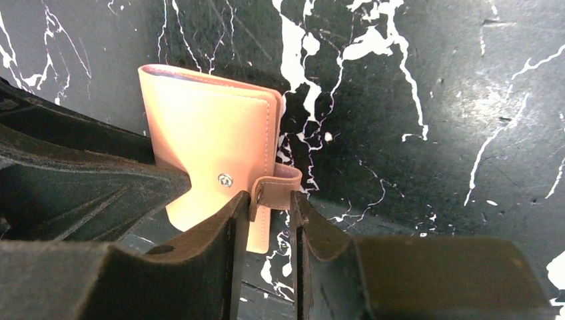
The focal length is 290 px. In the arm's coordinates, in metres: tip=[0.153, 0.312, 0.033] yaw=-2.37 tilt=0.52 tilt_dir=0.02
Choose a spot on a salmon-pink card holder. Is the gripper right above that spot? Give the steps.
Salmon-pink card holder: pixel (206, 143)
Where the gripper would land: (269, 194)
Gap right in the picture ≈ -0.034 m
Gap up in the picture ≈ 0.024 m
Picture right, in the arm's axes = (cos(yaw), sin(yaw)) = (cos(-2.37), sin(-2.37)) = (-0.717, -0.697)
Picture up, in the arm's axes = (-sin(yaw), cos(yaw)) = (0.697, -0.717)
Move = gap right × picture right + gap up × picture up = -0.034 × (-0.717, -0.697) + 0.024 × (0.697, -0.717) = (0.041, 0.006) m
Target = tip + move = (0.153, 0.312) + (0.041, 0.006) = (0.194, 0.318) m
Length of the move = √(0.041² + 0.006²) = 0.041 m
Lined up (within 0.02 m)? 0.041 ≥ 0.02, so no
